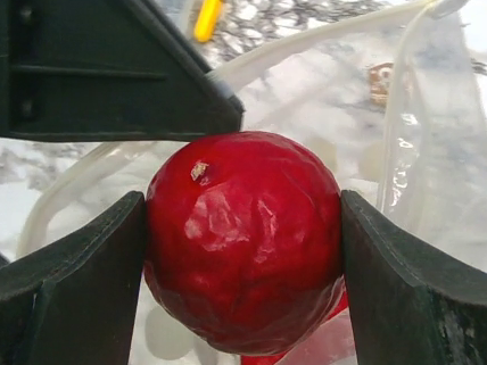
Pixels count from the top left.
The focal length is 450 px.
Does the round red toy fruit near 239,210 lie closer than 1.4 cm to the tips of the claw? Nope
